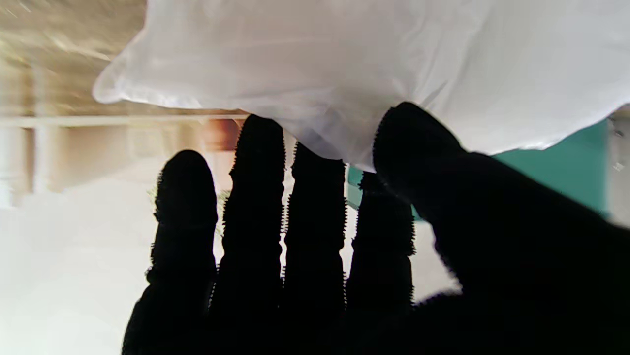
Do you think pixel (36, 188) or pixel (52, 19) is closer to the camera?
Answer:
Pixel (52, 19)
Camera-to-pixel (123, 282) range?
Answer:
600 mm
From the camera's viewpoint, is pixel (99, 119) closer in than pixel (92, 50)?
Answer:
No
